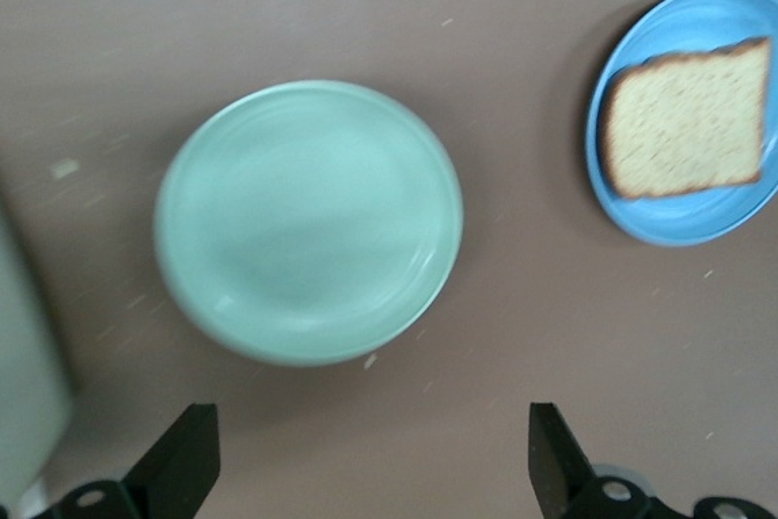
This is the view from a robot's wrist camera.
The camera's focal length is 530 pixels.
**Question:** Should the camera swing left or right to bring the bread slice at (683, 113) toward the centre of the view?
**Answer:** Right

**Question:** If a grasp were aimed at the exact centre of this view, on which side of the blue plate at (720, 12) would the gripper close, right or left?
**Answer:** Left

**Question:** Suppose a camera move to centre the blue plate at (720, 12) is too large. Which side of centre will the blue plate at (720, 12) end up on, right or left?
**Answer:** Left

